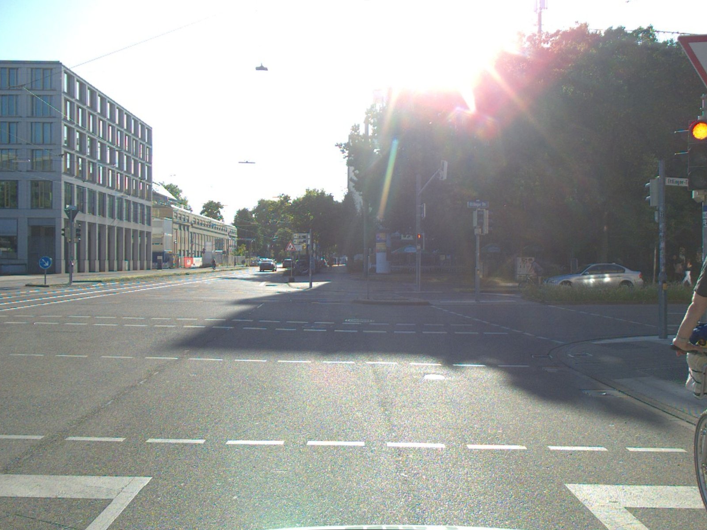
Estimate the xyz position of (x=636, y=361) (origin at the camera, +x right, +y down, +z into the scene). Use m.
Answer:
(4.46, 1.46, 11.20)

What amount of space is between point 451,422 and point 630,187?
4021 cm

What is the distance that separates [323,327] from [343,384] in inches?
302

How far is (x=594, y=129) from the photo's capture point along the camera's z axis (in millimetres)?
42427

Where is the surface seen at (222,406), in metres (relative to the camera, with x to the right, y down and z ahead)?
(-1.40, 1.45, 7.65)

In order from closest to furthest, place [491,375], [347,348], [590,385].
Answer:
[590,385] < [491,375] < [347,348]

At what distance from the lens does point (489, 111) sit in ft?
146

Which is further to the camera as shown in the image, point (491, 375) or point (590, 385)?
point (491, 375)

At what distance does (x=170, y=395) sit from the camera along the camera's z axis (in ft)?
27.4

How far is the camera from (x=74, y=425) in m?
6.74

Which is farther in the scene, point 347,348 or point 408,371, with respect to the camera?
point 347,348

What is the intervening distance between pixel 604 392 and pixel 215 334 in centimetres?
842

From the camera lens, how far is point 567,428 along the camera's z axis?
6.99m

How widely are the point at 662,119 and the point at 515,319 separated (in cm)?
3633

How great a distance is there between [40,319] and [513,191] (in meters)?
31.6

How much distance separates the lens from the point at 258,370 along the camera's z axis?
1035cm

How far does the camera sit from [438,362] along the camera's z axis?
11.5 meters

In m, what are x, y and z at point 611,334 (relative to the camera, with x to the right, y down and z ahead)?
(5.84, 1.50, 16.09)

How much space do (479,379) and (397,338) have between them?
4.95 metres

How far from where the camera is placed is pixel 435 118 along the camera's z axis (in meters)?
45.8

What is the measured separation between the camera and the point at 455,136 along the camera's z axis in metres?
47.2

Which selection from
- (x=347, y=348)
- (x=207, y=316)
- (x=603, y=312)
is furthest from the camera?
(x=603, y=312)
